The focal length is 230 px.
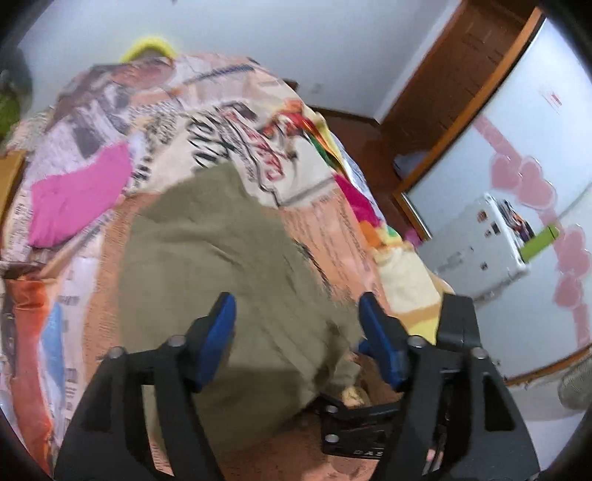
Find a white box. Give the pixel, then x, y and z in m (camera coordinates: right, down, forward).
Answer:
(473, 244), at (0.716, 0.026, 0.721)

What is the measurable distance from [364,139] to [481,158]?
3.747ft

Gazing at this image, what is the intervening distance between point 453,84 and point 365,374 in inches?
85.05

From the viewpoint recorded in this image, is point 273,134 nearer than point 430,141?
Yes

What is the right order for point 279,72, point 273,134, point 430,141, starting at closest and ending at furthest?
point 273,134
point 279,72
point 430,141

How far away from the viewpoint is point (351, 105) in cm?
184.0

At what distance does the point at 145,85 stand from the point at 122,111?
4.07 inches

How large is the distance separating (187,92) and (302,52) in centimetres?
122.1

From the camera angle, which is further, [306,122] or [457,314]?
[306,122]

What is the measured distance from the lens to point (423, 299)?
338mm

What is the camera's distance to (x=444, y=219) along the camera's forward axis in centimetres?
115.0

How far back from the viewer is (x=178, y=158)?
0.30m

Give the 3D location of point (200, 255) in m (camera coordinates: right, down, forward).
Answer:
(-0.100, 0.018, 0.221)

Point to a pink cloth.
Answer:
(77,200)

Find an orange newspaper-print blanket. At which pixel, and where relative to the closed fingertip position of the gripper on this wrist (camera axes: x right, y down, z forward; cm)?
(314,207), offset (3.1, -8.9, 26.7)

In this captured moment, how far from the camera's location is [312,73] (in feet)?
4.55

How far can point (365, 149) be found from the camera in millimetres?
1725

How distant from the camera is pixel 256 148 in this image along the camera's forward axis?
0.39 meters

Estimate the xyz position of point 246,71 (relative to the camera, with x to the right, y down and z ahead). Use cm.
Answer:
(-13.8, -45.2, 48.4)

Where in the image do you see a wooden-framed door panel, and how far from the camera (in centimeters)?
[466,113], 81.7 centimeters

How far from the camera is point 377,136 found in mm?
1991
